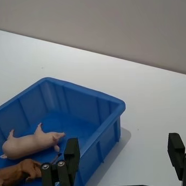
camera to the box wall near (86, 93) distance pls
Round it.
The camera is separated from the box wall near (86, 93) by 0.36 m.

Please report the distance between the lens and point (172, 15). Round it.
The distance between the camera and point (172, 15) comes out to 0.45 m.

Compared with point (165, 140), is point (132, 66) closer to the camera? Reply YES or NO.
NO

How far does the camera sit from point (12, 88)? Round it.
From the lens, point (12, 88) is about 0.54 m away.

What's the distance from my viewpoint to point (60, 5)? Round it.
Along the camera's viewing axis, point (60, 5) is 0.63 m out.

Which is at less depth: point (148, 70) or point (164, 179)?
The nearer to the camera, of point (148, 70) and point (164, 179), is point (164, 179).

